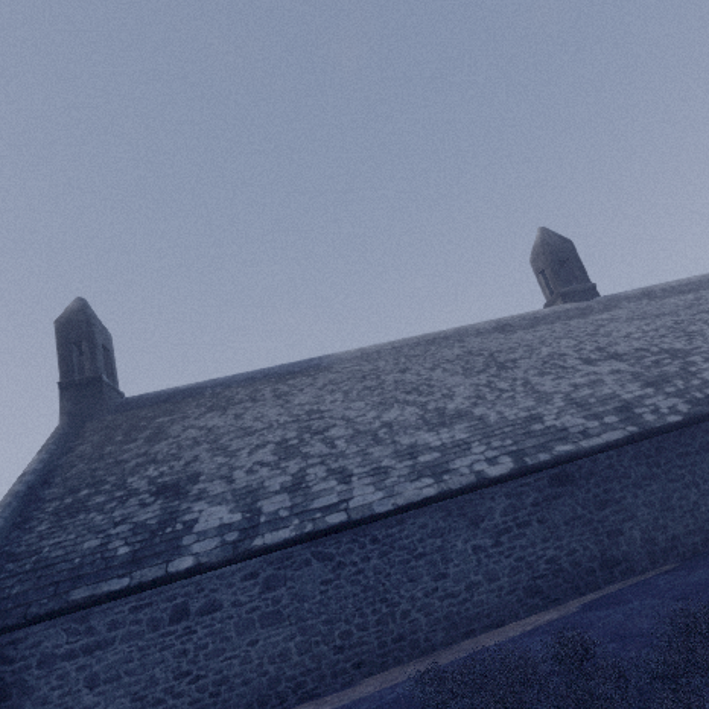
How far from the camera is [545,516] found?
10.2 metres

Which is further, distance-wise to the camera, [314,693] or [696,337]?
[696,337]

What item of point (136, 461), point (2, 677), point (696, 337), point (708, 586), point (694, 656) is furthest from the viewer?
point (696, 337)

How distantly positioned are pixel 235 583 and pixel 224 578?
22 centimetres

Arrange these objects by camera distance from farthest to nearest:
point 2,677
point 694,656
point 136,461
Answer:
point 136,461, point 2,677, point 694,656

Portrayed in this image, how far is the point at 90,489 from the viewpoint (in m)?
12.3

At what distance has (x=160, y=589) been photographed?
30.5 ft

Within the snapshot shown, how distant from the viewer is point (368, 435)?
12.6 m

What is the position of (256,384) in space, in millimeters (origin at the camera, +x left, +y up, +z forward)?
(3287, -1103, 16878)

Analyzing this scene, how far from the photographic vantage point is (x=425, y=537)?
32.5 feet

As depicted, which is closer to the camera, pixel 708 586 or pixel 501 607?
pixel 708 586

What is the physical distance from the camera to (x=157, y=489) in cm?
1185

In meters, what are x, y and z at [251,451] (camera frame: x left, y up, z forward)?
(2.64, -2.58, 12.80)

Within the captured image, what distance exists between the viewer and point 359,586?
947 cm

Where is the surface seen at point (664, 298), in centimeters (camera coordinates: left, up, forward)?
(-1311, 227, 1977)

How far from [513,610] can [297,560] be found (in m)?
4.54

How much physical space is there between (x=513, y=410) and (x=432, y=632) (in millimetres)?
6004

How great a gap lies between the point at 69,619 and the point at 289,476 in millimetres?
4829

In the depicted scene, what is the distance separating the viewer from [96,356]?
16.9 metres

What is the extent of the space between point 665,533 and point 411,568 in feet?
19.4

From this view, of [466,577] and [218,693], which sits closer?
[218,693]

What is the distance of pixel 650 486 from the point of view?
10667 millimetres

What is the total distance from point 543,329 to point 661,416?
727 cm
